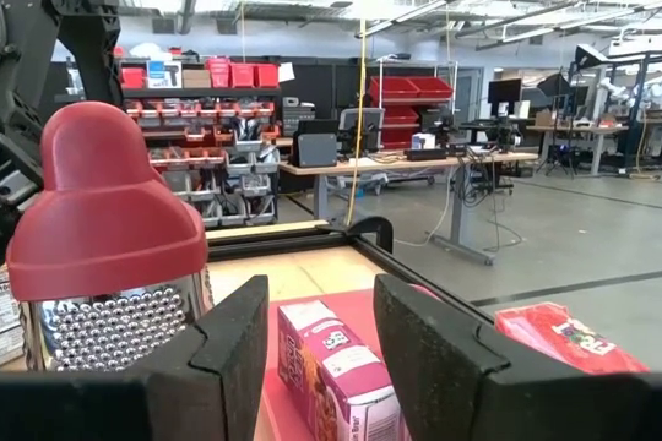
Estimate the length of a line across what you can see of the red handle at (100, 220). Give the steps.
Physical span ~ 7.1 cm
Opposite edges: (80, 103), (113, 293)
Span in the image = sqrt((113 - 80)**2 + (293 - 103)**2) = 193 px
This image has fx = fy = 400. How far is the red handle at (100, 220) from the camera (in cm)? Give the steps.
Depth = focal length * physical span / span in the image = 400 * 7.1 / 193 = 14.7 cm
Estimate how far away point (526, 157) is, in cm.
257.5
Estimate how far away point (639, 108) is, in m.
4.944
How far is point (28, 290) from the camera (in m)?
0.145
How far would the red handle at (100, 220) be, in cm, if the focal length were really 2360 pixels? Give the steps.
Depth = focal length * physical span / span in the image = 2360 * 7.1 / 193 = 86.8 cm
